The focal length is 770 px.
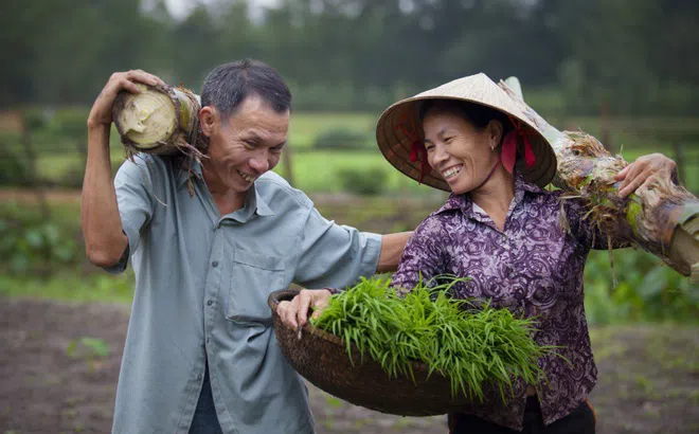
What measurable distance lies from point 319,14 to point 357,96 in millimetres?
13643

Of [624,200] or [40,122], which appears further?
[40,122]

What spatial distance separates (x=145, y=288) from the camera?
256 centimetres

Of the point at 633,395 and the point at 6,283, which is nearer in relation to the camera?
the point at 633,395

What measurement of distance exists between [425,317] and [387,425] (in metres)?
3.00

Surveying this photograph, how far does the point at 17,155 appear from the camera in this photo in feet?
42.9

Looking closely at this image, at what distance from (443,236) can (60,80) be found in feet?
126

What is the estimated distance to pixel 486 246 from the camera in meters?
2.50

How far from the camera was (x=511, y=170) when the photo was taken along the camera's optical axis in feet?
8.55

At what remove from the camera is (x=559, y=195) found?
2.61m

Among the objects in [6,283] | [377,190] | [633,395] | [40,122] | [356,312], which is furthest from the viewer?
[40,122]

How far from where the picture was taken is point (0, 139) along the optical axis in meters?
18.1

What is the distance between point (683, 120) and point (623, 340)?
74.6 feet

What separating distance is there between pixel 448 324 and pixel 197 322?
0.86 m

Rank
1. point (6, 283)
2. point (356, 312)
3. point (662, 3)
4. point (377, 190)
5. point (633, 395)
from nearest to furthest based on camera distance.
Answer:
point (356, 312) → point (633, 395) → point (6, 283) → point (377, 190) → point (662, 3)

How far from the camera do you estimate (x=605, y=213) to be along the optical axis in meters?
2.41

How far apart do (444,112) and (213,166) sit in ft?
2.61

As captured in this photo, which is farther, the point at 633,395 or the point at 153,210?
the point at 633,395

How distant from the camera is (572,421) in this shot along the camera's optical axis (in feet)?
8.31

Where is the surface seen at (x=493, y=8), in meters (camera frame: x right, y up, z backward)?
(8.58, 12.44, -45.97)

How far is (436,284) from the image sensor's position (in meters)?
2.53

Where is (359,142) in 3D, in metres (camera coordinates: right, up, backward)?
(0.28, 2.06, -21.25)

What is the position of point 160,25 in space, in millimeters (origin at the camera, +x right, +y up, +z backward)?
(-11245, 11371, -45750)
